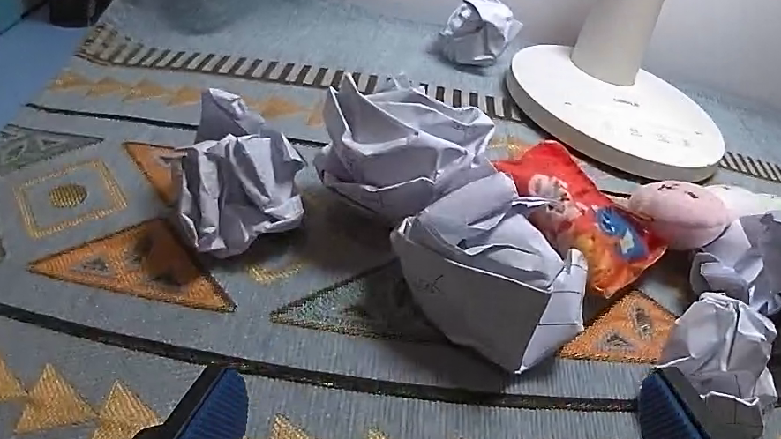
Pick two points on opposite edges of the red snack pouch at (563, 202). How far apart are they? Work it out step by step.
Real span: about 7.1 cm
Opposite edges: (518, 157), (637, 276)
Span in the image = sqrt((637 - 518)^2 + (276 - 157)^2) = 168 px
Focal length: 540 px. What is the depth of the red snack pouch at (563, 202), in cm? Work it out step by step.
Depth = focal length * real span / span in the image = 540 * 7.1 / 168 = 22.8 cm
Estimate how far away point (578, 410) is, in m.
0.167
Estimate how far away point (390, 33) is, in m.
0.368
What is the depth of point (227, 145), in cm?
16.3
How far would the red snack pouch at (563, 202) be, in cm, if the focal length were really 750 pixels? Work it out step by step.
Depth = focal length * real span / span in the image = 750 * 7.1 / 168 = 31.7 cm
